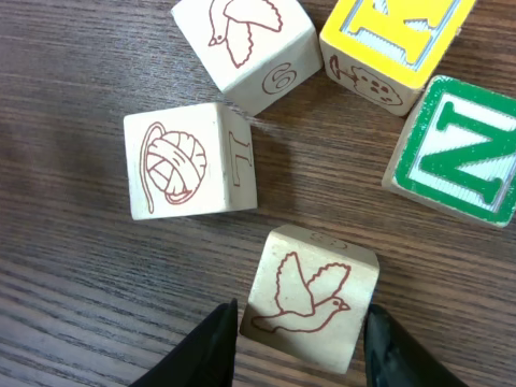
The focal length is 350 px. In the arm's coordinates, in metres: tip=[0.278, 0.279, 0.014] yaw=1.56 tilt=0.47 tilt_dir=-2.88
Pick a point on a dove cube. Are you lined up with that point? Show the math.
Dove cube: at (317, 272)
Where the gripper would land: (300, 321)
Error right in the image: about 0.005 m
Error up in the image: about 0.014 m
Image right, in the arm's axes = (cos(yaw), sin(yaw)) = (cos(1.56), sin(1.56)) = (0.011, 1.000)
Image up, in the arm's axes = (-sin(yaw), cos(yaw)) = (-1.000, 0.011)
Move = error right * image right + error up * image up = 0.005 * (0.011, 1.000) + 0.014 * (-1.000, 0.011) = (-0.014, 0.005) m
New position = tip + move = (0.278, 0.279) + (-0.014, 0.005) = (0.264, 0.284) m
Distance to move = sqrt((-0.014)^2 + 0.005^2) = 0.015 m
Lined up (within 0.02 m)? 0.015 < 0.02, so yes
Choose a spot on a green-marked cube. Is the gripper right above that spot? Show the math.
Green-marked cube: at (474, 132)
Where the gripper would land: (300, 321)
Error right in the image: about 0.042 m
Error up in the image: about 0.049 m
Image right, in the arm's axes = (cos(yaw), sin(yaw)) = (cos(1.56), sin(1.56)) = (0.011, 1.000)
Image up, in the arm's axes = (-sin(yaw), cos(yaw)) = (-1.000, 0.011)
Move = error right * image right + error up * image up = 0.042 * (0.011, 1.000) + 0.049 * (-1.000, 0.011) = (-0.049, 0.043) m
New position = tip + move = (0.278, 0.279) + (-0.049, 0.043) = (0.229, 0.322) m
Distance to move = sqrt((-0.049)^2 + 0.043^2) = 0.065 m
Lined up (within 0.02 m)? 0.065 >= 0.02, so no
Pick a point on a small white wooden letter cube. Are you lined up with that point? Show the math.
Small white wooden letter cube: at (253, 39)
Where the gripper would land: (300, 321)
Error right in the image: about -0.013 m
Error up in the image: about 0.075 m
Image right, in the arm's axes = (cos(yaw), sin(yaw)) = (cos(1.56), sin(1.56)) = (0.011, 1.000)
Image up, in the arm's axes = (-sin(yaw), cos(yaw)) = (-1.000, 0.011)
Move = error right * image right + error up * image up = -0.013 * (0.011, 1.000) + 0.075 * (-1.000, 0.011) = (-0.075, -0.012) m
New position = tip + move = (0.278, 0.279) + (-0.075, -0.012) = (0.203, 0.267) m
Distance to move = sqrt((-0.075)^2 + (-0.012)^2) = 0.076 m
Lined up (within 0.02 m)? 0.076 >= 0.02, so no
